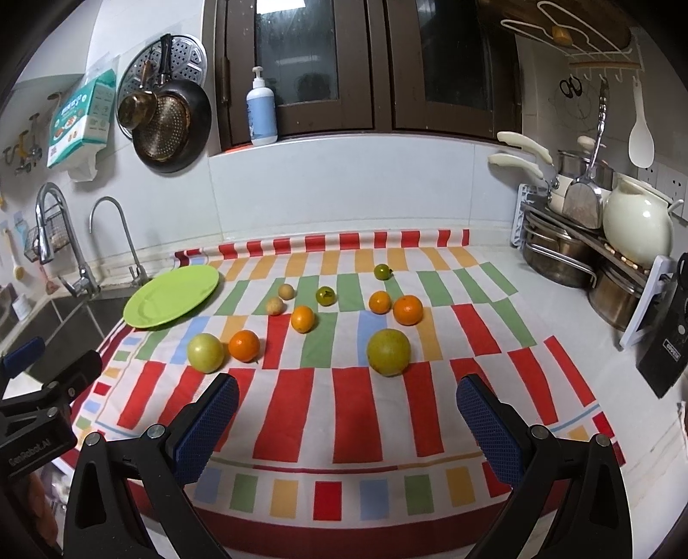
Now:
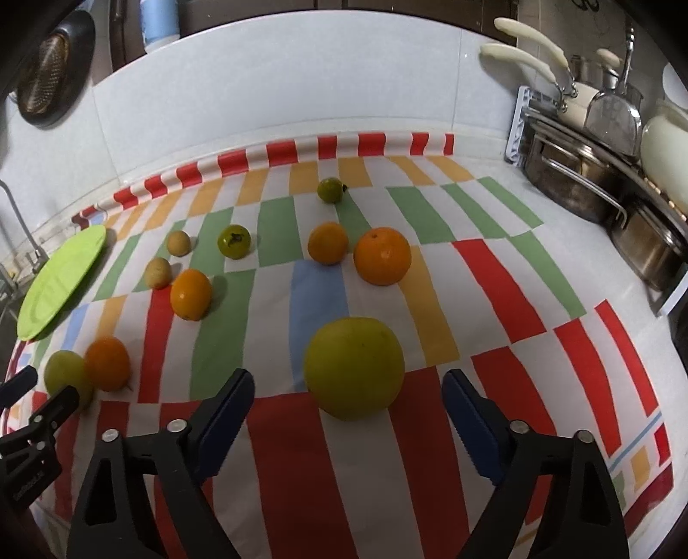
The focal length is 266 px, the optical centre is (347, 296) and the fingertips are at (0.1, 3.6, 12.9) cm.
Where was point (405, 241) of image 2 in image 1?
[421, 303]
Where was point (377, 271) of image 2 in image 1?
[404, 317]
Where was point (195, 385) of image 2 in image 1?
[303, 362]
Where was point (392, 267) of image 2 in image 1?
[411, 315]
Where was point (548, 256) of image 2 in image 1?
[516, 313]
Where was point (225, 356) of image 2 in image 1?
[322, 350]
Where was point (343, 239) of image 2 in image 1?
[389, 301]
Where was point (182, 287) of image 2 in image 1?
[299, 314]
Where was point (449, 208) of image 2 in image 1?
[455, 285]
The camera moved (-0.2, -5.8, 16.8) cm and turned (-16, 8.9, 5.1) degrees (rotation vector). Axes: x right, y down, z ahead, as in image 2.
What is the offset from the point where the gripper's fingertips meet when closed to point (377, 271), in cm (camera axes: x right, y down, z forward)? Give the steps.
Same point in image 1: (404, 317)
Lens distortion: small
Without the rotation = (404, 317) rotated by (16, -8.9, -5.1) degrees = (361, 239)
Disparity in y = 239 - 271 = -32 px
Pixels from centre = 239 - 296 = -57 px
Depth = (focal length · move down - pixels from centre · move ahead) / disparity = (266 · (-5.8) - (-57) · 16.8) / (-32) = (-1542.8 - (-957.6)) / (-32) = -585.2 / (-32) = 18.3 cm
Right of the camera = (x - centre x) · depth / focal length = (377 - 347) · 18.3 / 266 = 2.1 cm
Down from the camera = (y - centre y) · depth / focal length = (271 - 296) · 18.3 / 266 = -1.7 cm
From the fingertips = (right, down, depth) - fingertips = (2.1, -1.7, 18.3) - (0.1, 3.6, 12.9) = (2.0, -5.3, 5.4) cm
Would closing now pinch that exact spot? no
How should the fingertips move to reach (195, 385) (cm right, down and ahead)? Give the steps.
Same point in image 1: (303, 362)
Lens distortion: too large to triangulate
Estimated depth ≈ 14.2 cm
Right of the camera ≈ -9.7 cm
Down from the camera ≈ 5.7 cm
From the fingertips = (right, down, depth) - fingertips = (-9.7, 5.7, 14.2) - (0.1, 3.6, 12.9) = (-9.8, 2.1, 1.3) cm
Would closing now pinch that exact spot? no
